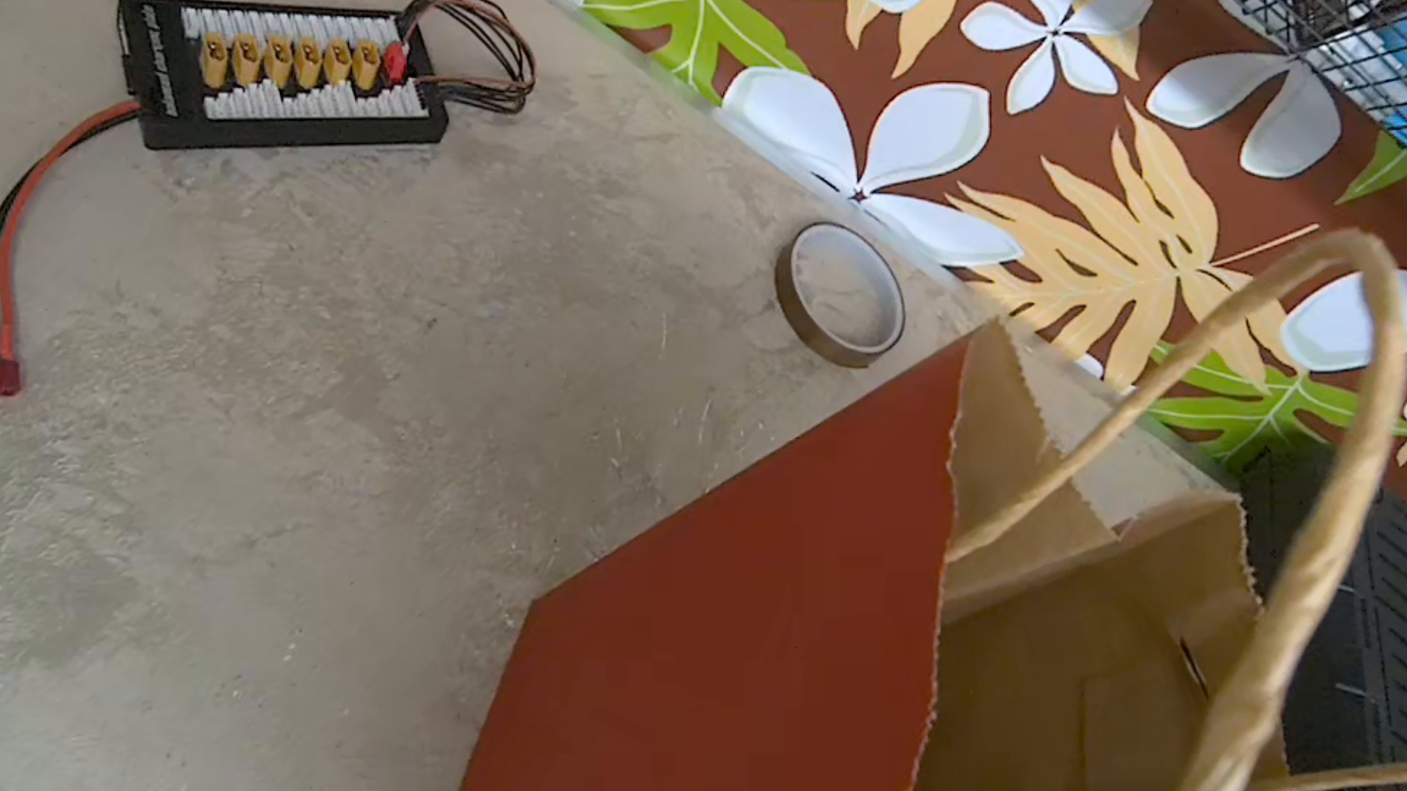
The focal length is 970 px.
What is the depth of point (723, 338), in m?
0.545
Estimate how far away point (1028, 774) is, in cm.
24.6
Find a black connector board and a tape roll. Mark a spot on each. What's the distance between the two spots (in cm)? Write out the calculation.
Black connector board: at (202, 74), depth ≈ 43.9 cm
Tape roll: at (829, 260), depth ≈ 60.7 cm
Gap across the image ≈ 31.4 cm
Depth gap = 60.7 − 43.9 = 16.8 cm
Straight-line distance = √(gap across the image² + depth gap²) = √(31.4² + 16.8²) = 35.6 cm
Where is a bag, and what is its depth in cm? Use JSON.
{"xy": [790, 700], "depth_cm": 21.0}
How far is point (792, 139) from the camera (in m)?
0.662
